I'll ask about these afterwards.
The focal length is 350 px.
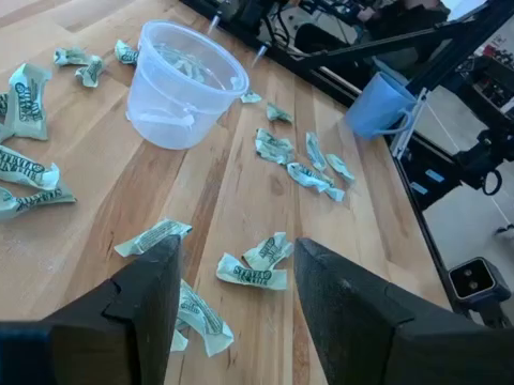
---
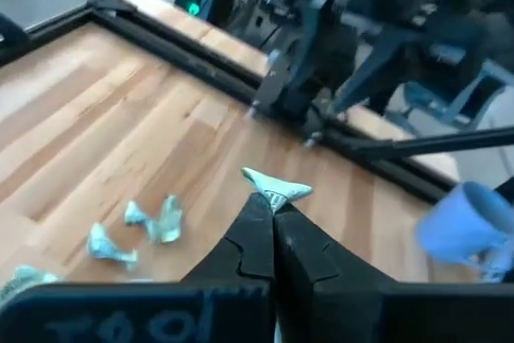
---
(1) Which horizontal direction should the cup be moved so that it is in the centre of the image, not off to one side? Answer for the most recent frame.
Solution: Left
